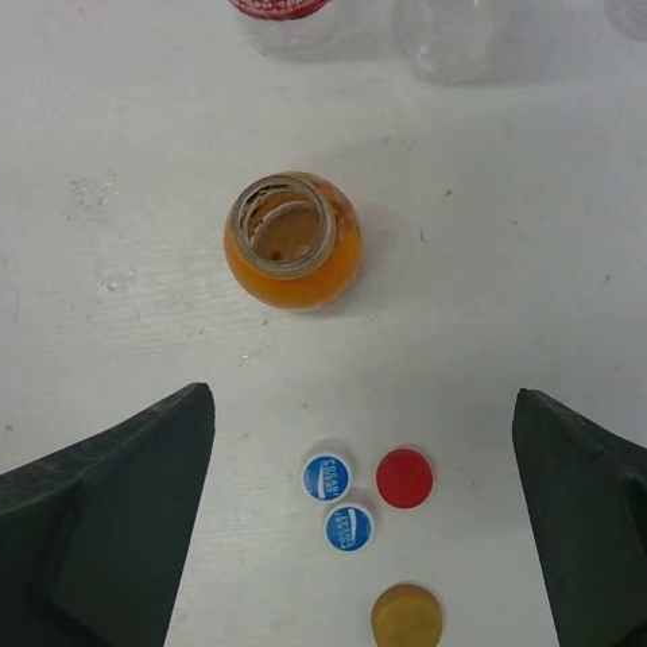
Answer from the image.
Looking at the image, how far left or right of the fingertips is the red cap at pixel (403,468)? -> Right by 0.8 in
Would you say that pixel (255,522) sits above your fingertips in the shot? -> No
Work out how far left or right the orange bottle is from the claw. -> Left by 1.1 in
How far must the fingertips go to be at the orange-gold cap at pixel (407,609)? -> 9.1 in
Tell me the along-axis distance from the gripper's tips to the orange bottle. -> 3.5 in
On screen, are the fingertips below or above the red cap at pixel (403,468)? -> Above
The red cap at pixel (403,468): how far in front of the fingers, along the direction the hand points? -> 2.6 in
